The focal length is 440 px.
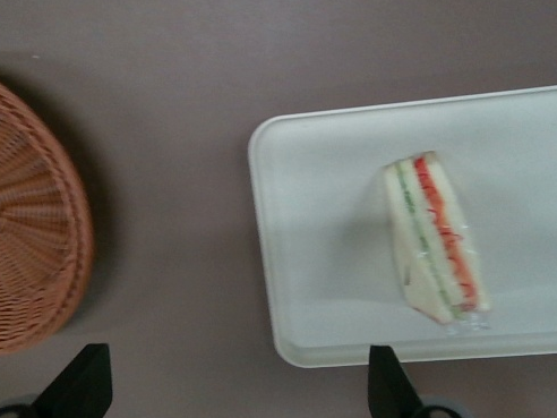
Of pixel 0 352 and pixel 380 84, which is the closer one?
pixel 380 84

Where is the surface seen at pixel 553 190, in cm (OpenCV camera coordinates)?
(25.1, -1.7, 40.0)

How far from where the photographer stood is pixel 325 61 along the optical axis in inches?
15.00

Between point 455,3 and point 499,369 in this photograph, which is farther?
point 499,369

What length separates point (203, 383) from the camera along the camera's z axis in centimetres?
49.6

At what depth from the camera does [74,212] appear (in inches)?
14.89

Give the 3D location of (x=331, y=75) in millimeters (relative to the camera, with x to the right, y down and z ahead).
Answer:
(46, -117, 384)

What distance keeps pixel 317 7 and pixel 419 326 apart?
1.060 feet

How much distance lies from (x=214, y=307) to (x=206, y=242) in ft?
0.242

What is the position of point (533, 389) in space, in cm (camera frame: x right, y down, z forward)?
(27.1, 19.1, 46.5)

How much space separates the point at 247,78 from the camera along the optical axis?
1.279ft

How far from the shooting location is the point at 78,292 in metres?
0.404

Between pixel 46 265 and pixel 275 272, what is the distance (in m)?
0.235

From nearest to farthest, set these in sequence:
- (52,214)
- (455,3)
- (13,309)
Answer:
(455,3) → (52,214) → (13,309)

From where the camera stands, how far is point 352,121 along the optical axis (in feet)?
1.293

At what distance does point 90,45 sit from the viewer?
39.0 centimetres

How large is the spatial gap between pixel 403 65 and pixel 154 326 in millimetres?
364

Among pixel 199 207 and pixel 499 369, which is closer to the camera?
pixel 199 207

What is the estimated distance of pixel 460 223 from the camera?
354 millimetres

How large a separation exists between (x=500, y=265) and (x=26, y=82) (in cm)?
48.2

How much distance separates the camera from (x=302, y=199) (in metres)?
0.420

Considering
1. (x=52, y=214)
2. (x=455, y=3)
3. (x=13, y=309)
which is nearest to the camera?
(x=455, y=3)

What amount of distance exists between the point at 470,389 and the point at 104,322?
0.404 metres
